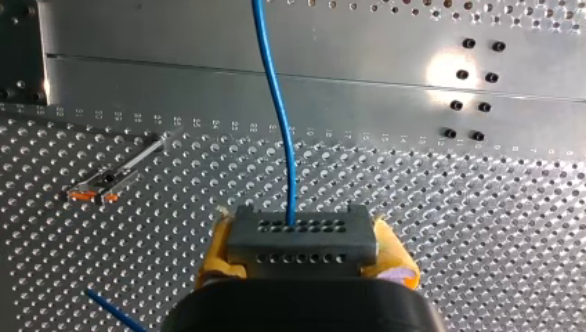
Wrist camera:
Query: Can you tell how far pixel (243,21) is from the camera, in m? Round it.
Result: About 0.40 m.
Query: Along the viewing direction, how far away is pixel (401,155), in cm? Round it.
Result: About 45 cm.
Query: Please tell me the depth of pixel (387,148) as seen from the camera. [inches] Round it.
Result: About 18 in.
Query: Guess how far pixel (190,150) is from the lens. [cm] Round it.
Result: About 44 cm.
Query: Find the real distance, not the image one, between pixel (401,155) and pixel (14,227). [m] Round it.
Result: About 0.44 m.
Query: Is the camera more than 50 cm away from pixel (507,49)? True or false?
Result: False.
